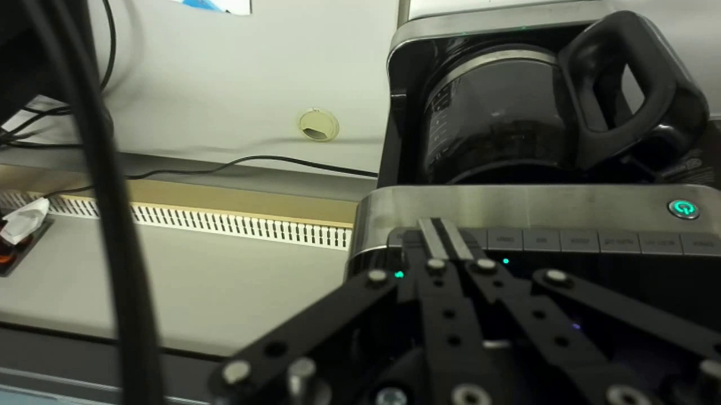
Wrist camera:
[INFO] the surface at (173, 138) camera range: 0.78 m
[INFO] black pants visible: No
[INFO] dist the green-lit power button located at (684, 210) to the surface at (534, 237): 0.07 m
